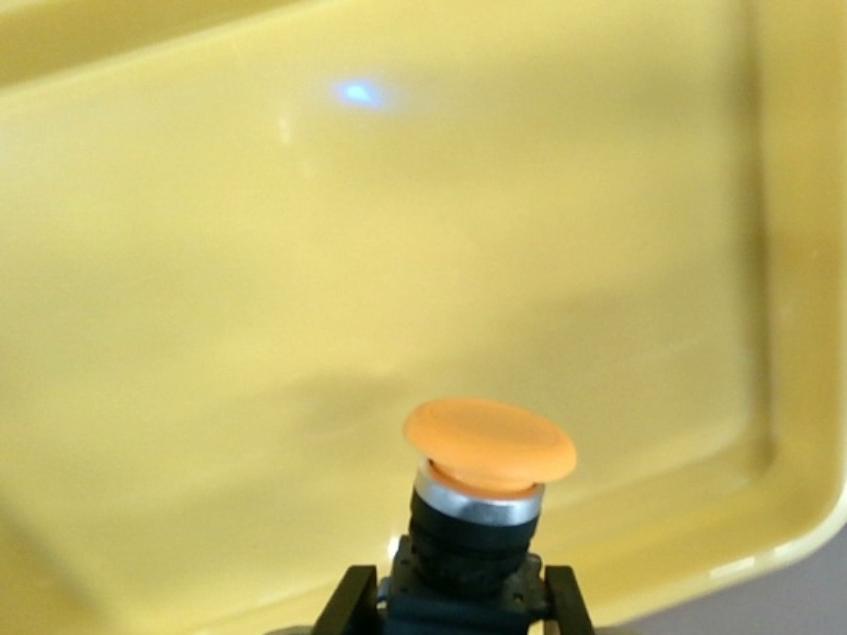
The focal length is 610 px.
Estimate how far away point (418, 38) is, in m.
0.171
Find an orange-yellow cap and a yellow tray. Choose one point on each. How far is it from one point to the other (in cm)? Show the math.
Orange-yellow cap: at (493, 447), depth: about 13.5 cm
Yellow tray: at (294, 220), depth: about 18.7 cm
Gap in the image plane: about 9.0 cm
Depth gap = 18.7 - 13.5 = 5.2 cm
Total distance = sqrt(gap in the image plane^2 + depth gap^2) = sqrt(9.0^2 + 5.2^2) = 10.4 cm
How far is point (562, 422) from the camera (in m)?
0.239
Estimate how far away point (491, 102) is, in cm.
18.2
